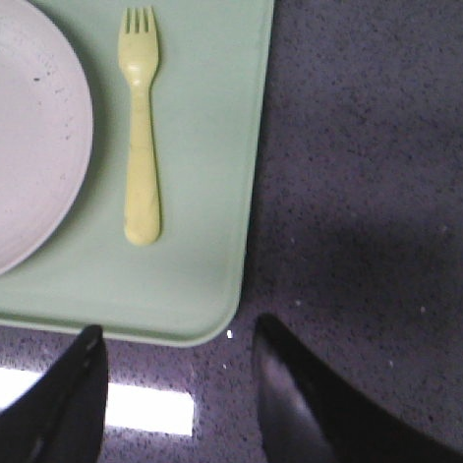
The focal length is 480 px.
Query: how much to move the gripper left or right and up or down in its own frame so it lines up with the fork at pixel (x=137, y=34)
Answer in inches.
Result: To line the gripper up with the fork at pixel (x=137, y=34) in its own frame, it should move 1.1 in to the left and 3.0 in up.
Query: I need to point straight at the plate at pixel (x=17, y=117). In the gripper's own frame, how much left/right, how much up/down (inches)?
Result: To center the plate at pixel (x=17, y=117) on the tool axis, the gripper moves 4.2 in to the left and 1.0 in up.
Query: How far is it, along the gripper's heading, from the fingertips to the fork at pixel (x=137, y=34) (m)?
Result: 0.236 m more.
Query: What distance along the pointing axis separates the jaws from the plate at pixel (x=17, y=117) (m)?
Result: 0.219 m along the approach axis.
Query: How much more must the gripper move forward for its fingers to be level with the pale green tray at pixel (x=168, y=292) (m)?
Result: 0.167 m in the pointing direction.
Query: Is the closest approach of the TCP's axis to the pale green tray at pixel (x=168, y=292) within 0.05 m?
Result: nope
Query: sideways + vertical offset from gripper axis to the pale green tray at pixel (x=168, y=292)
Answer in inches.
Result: Move 0.3 in to the left and 2.9 in down.
